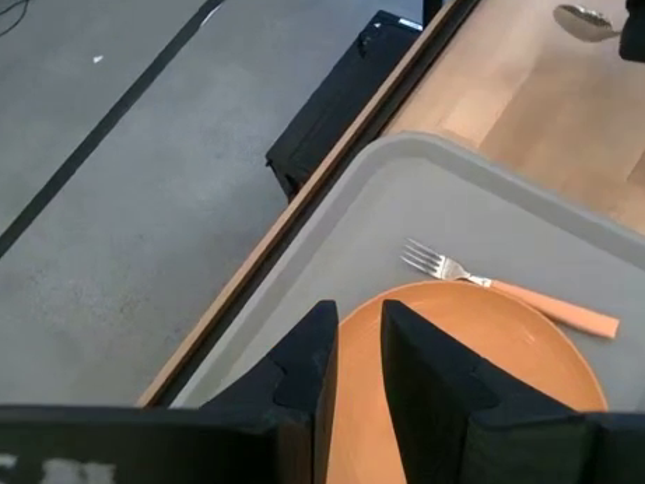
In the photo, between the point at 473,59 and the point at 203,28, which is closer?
the point at 473,59

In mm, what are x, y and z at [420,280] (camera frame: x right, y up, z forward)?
(99, -39, 463)

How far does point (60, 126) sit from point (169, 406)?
5.619 ft

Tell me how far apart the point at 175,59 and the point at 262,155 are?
638 millimetres

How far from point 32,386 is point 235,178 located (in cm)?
90.1

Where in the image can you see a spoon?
(584, 20)

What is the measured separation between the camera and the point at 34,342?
1413 millimetres

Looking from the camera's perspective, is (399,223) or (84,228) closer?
(399,223)

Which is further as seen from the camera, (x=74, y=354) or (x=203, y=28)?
(x=203, y=28)

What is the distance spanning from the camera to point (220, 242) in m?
1.437

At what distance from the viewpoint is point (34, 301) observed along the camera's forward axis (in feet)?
4.827

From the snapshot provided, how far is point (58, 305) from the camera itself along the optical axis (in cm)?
145.1

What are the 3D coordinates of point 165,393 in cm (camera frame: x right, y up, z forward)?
(-15.8, -15.3, 45.2)

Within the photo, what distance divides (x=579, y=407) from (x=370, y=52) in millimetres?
839

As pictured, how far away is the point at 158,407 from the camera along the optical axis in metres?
0.447

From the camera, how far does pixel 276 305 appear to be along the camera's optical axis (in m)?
0.475

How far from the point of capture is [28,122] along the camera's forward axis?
5.924 ft

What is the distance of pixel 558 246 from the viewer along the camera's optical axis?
452 mm
